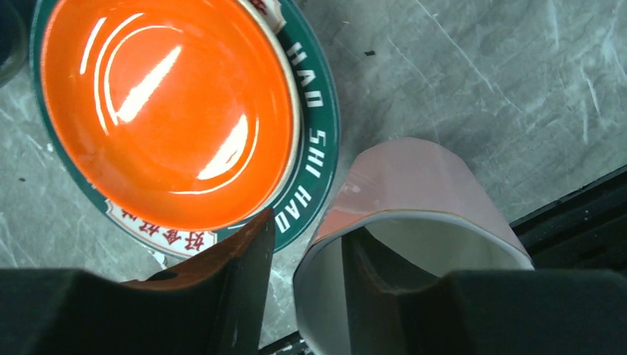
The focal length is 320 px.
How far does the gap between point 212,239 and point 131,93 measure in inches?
4.29

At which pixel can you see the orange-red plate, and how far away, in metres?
(170, 111), 0.192 metres

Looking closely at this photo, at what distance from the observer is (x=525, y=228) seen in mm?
201

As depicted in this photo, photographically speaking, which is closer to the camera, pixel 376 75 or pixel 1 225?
pixel 376 75

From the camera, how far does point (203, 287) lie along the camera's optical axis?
6.2 cm

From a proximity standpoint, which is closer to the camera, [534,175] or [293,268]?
[534,175]

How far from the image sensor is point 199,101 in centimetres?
18.6

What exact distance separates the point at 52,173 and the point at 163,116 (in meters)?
0.160

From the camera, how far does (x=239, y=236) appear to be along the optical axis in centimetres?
10.7

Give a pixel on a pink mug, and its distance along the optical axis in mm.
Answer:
(414, 177), 124 mm

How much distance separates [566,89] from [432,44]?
74 millimetres

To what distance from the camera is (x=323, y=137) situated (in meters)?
0.176

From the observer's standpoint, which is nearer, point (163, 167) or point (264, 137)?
point (264, 137)

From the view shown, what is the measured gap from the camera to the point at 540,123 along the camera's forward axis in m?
0.177

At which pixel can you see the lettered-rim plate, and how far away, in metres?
[314,170], 0.186 metres

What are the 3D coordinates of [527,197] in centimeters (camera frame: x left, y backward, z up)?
(-12.7, -19.4, -1.3)

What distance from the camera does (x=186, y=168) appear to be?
206 mm

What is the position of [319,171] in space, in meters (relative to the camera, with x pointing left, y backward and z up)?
(0.000, -0.185, 0.003)

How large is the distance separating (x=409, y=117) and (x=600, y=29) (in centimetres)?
9.8

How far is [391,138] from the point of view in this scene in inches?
7.77
